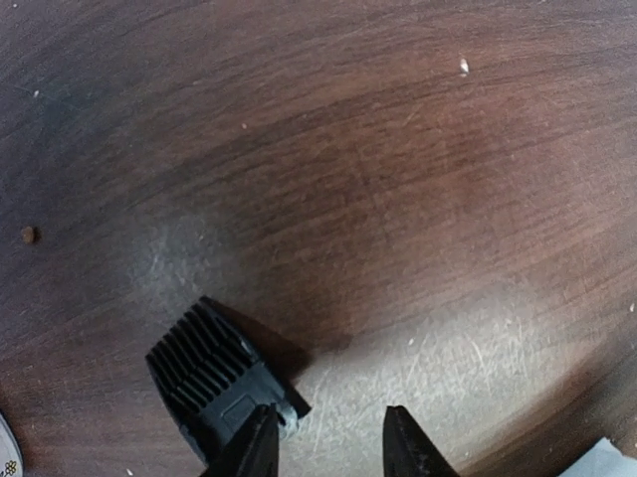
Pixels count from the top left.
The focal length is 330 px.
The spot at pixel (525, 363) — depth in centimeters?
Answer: 12.7 centimeters
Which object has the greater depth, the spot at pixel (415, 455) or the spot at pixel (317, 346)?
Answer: the spot at pixel (317, 346)
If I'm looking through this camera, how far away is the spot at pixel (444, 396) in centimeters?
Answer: 12.7 centimeters
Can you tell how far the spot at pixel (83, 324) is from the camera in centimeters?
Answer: 12.2 centimeters
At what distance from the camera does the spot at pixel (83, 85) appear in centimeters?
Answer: 11.2 centimeters
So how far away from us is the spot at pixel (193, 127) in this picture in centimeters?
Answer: 11.6 centimeters
